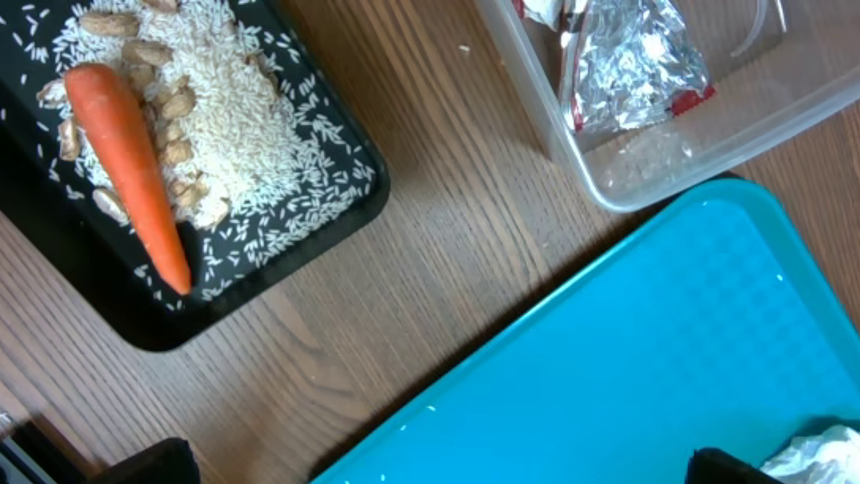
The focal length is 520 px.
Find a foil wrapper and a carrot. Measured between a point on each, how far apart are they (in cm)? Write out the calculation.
Foil wrapper: pixel (636, 70), depth ≈ 28.3 cm
Carrot: pixel (101, 97), depth ≈ 25.9 cm
Offset in the image plane ≈ 28.2 cm
Depth offset = 28.3 − 25.9 = 2.4 cm
Distance = √(offset in the image plane² + depth offset²) = √(28.2² + 2.4²) = 28.3 cm
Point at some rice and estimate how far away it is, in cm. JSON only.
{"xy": [253, 158], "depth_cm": 30.5}
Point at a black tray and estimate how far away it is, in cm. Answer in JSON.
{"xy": [98, 255], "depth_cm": 31.2}
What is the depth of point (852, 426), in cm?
40.4
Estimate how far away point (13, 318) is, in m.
0.332
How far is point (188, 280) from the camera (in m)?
0.321
